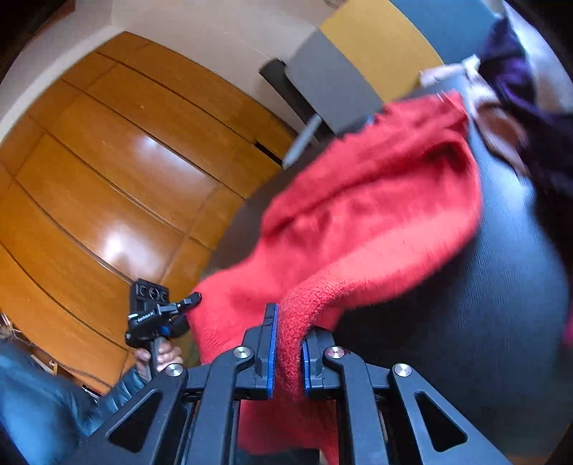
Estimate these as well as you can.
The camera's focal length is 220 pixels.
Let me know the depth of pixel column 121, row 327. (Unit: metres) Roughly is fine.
0.92
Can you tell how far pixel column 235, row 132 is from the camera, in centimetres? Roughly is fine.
136
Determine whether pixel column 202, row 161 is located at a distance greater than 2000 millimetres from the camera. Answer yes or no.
no
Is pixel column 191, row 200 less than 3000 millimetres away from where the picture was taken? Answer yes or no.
yes
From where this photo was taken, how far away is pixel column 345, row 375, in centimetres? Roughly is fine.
6
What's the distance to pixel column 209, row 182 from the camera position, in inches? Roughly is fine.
50
